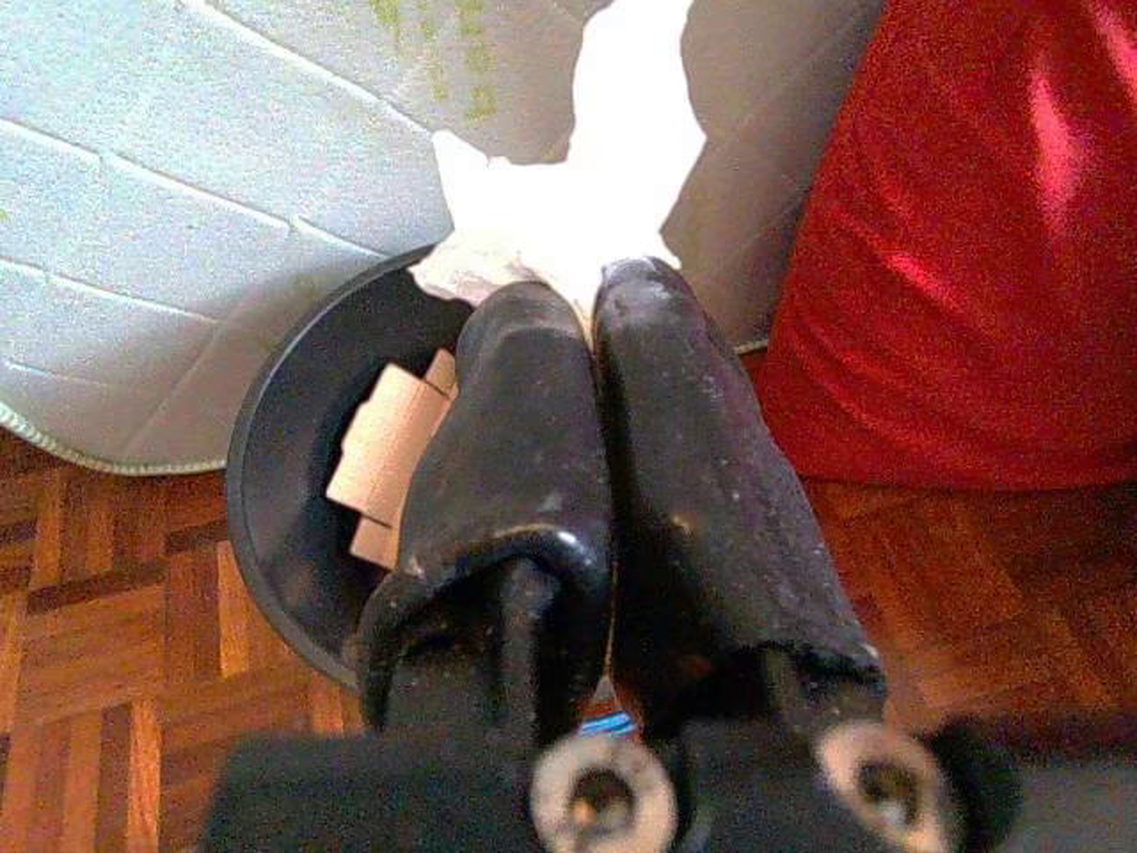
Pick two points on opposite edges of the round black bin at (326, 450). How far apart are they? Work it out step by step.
Physical size ~ 21.1 cm
Opposite edges: (273, 624), (384, 264)
Size in pixels = sqrt((384 - 273)**2 + (624 - 264)**2) = 377 px
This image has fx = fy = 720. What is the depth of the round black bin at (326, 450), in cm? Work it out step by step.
Distance = focal length * physical size / size in pixels = 720 * 21.1 / 377 = 40.3 cm
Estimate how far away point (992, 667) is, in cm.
59.3
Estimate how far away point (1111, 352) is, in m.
0.45
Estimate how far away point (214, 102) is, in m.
0.38
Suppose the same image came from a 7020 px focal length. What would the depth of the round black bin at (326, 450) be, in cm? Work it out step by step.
Distance = focal length * physical size / size in pixels = 7020 * 21.1 / 377 = 392.9 cm
